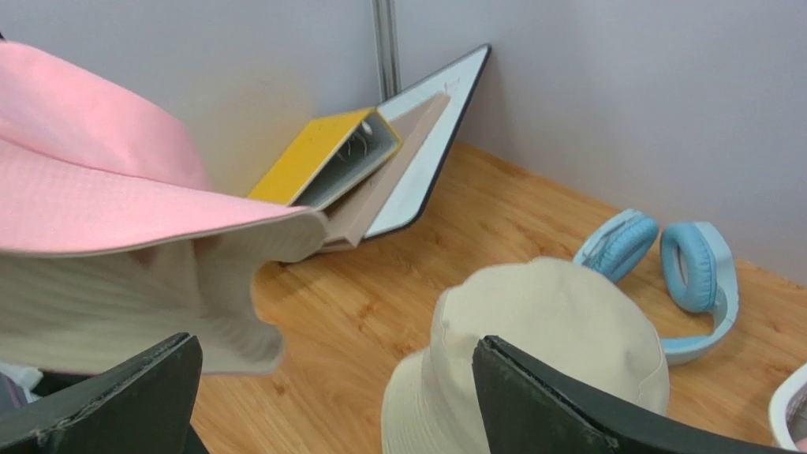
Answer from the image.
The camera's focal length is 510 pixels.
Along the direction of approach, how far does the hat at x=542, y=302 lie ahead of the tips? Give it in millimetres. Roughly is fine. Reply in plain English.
About 151 mm.

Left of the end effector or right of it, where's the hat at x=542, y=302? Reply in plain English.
Hmm, right.

